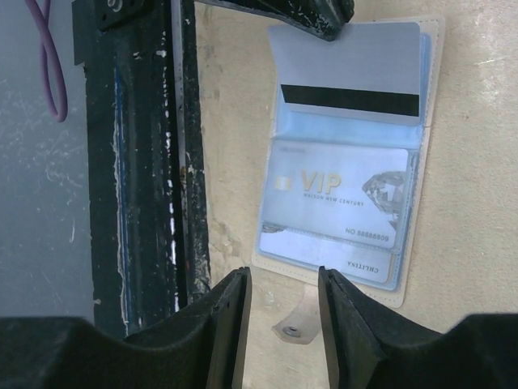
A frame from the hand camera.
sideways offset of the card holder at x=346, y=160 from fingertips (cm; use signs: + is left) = -3.5
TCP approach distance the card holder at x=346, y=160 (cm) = 7.4
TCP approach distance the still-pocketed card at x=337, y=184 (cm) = 6.5
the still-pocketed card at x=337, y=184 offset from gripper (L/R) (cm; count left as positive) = -3.0
